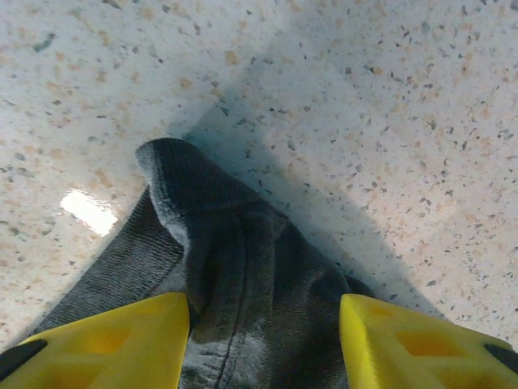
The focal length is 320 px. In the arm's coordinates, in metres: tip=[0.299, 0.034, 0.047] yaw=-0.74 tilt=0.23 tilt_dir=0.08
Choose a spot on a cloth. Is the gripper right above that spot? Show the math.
Cloth: pixel (200, 235)
Where the gripper would land: (263, 309)
Error right in the picture ≈ -0.017 m
Error up in the picture ≈ 0.021 m
Picture right, in the arm's axes = (cos(yaw), sin(yaw)) = (cos(-0.74), sin(-0.74)) = (0.738, -0.674)
Picture up, in the arm's axes = (-sin(yaw), cos(yaw)) = (0.674, 0.738)
Move = error right × picture right + error up × picture up = -0.017 × (0.738, -0.674) + 0.021 × (0.674, 0.738) = (0.002, 0.027) m
Target = tip + move = (0.299, 0.034) + (0.002, 0.027) = (0.301, 0.061) m
Length of the move = √(0.002² + 0.027²) = 0.027 m
Lined up (within 0.02 m)? 0.027 ≥ 0.02, so no
